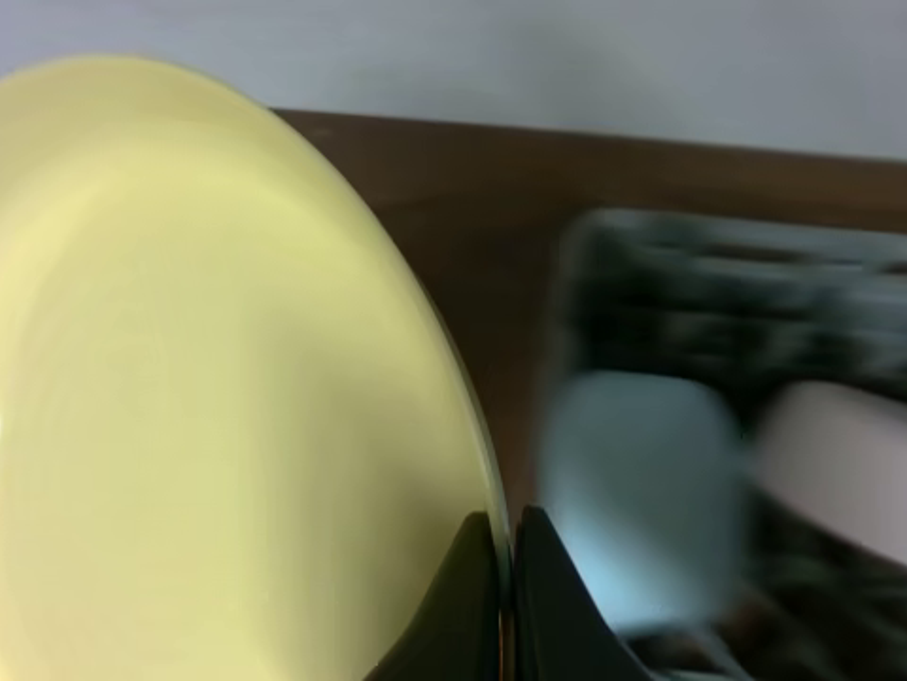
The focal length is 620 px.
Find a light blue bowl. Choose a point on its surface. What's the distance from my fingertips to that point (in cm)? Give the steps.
Where the fingertips would meet: pixel (492, 563), depth: about 9.5 cm
Light blue bowl: pixel (639, 494), depth: about 24.9 cm
Forward = object depth - fingertip depth = 24.9 - 9.5 = 15.4 cm
Right of the fingertips: about 6.0 cm
Down from the fingertips: about 2.9 cm
Straight-line distance = sqrt(forward^2 + right^2 + down^2) = sqrt(15.4^2 + 6.0^2 + 2.9^2) = 16.8 cm
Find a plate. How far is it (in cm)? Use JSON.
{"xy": [178, 379], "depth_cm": 14.0}
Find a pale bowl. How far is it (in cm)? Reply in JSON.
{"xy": [894, 496], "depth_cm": 24.6}
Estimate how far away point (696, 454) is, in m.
0.257
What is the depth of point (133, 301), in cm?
14.1
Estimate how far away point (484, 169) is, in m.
0.440
